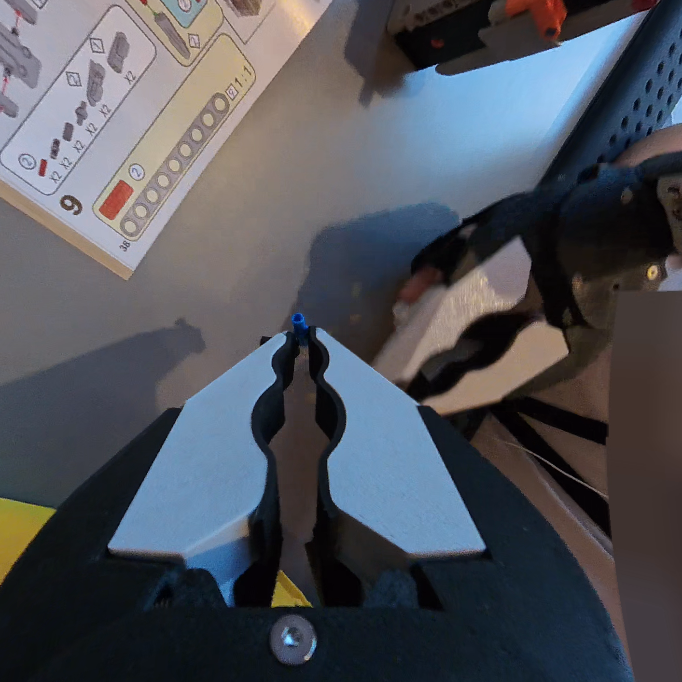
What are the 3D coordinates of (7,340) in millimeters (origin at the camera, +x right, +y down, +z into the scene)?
(-131, 0, 140)

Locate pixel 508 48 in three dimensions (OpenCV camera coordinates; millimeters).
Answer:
(78, -138, 206)

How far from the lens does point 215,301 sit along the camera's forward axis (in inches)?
7.62

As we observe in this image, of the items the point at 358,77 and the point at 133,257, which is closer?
the point at 133,257

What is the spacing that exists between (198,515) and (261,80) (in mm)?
182

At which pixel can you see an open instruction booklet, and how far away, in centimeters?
(52, 71), 13.3 centimeters

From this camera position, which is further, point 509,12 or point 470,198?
point 470,198

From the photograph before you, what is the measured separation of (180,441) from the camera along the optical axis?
0.081 m

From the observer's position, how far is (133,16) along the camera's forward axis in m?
0.144

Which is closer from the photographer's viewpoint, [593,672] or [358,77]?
[593,672]

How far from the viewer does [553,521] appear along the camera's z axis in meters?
0.310

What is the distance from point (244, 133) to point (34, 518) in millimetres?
191

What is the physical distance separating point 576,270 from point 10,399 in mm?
252

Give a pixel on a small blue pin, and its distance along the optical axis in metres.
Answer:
(297,321), 0.142 metres

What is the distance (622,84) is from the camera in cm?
37.0

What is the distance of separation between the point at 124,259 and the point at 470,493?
15.9cm

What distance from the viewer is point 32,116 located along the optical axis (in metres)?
0.132

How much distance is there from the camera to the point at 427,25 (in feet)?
0.699

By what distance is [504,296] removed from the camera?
18.7 cm
